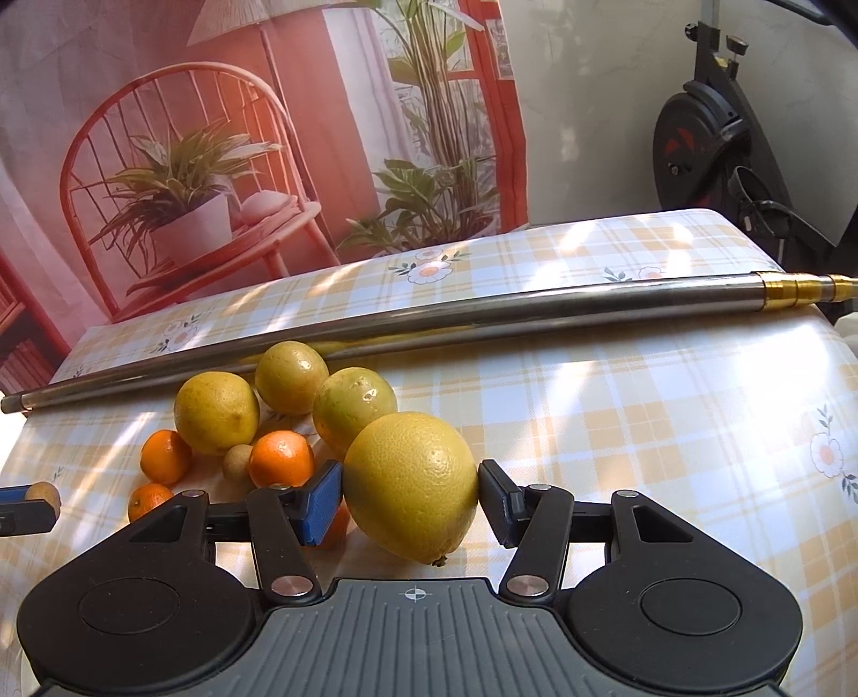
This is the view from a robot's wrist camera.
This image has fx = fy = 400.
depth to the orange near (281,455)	19.9 cm
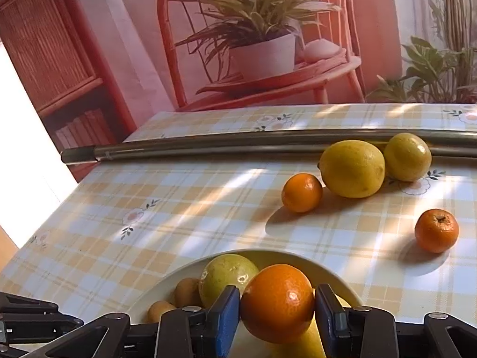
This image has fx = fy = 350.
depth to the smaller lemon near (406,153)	30.8 cm
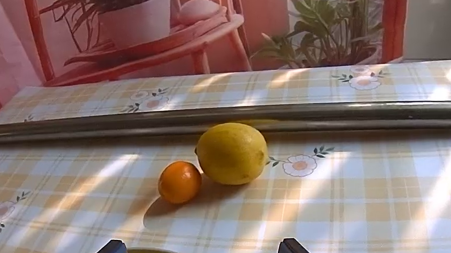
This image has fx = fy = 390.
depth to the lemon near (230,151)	32.9 cm
